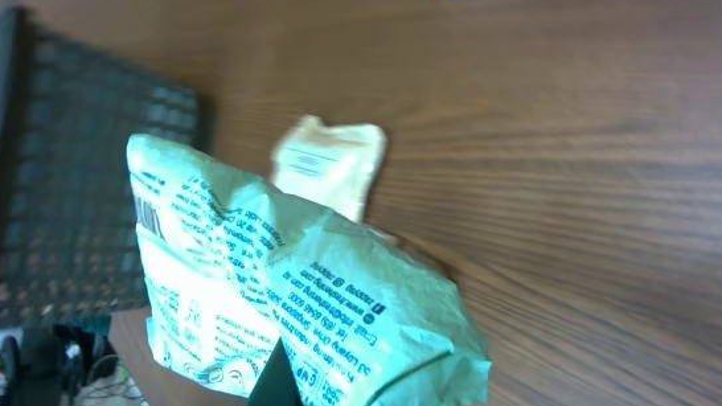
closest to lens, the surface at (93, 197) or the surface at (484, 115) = The surface at (484, 115)
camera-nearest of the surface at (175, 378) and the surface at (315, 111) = The surface at (315, 111)
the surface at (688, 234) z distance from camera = 258mm
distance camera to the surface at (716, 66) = 258mm
